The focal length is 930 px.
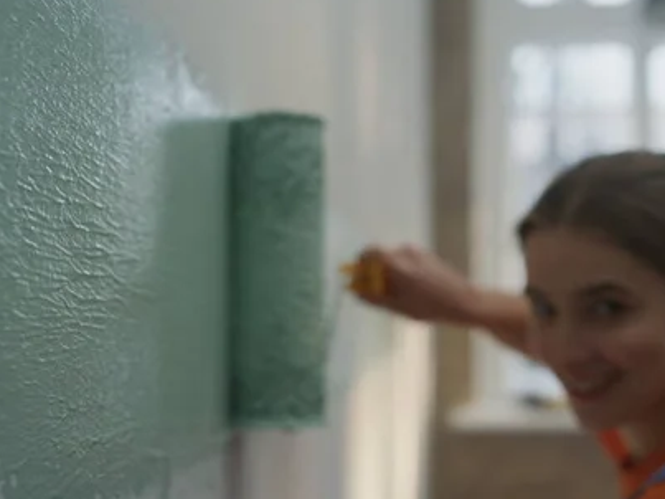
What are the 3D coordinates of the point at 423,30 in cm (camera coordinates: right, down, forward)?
(23, -56, 239)

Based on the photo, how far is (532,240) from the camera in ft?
2.65

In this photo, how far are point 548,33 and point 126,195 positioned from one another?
2468mm

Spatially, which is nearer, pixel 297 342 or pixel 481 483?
pixel 297 342

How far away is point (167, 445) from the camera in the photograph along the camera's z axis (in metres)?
0.50

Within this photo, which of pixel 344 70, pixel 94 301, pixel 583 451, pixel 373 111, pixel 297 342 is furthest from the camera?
pixel 583 451

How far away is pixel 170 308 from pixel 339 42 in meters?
0.65

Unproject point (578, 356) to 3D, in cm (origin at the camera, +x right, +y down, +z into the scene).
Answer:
(21, 9, 77)

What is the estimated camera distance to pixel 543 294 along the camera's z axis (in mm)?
788

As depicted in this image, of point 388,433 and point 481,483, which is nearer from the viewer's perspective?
point 388,433

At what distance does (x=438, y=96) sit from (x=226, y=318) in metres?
2.00

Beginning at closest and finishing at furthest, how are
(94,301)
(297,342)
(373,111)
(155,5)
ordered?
(94,301)
(155,5)
(297,342)
(373,111)

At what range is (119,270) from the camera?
44 centimetres

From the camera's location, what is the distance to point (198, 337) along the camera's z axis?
0.57m

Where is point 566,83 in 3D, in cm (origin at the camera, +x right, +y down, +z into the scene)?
(69, -49, 271)

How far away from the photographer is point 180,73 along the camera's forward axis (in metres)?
0.53

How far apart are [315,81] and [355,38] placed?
1.00 ft

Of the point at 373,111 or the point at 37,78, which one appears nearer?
the point at 37,78

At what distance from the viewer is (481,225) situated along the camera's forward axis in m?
2.57

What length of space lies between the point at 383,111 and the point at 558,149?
1.29 meters

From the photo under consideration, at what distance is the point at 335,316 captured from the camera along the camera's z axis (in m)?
0.97

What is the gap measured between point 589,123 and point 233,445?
2.26 metres

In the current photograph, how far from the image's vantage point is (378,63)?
1.48 metres
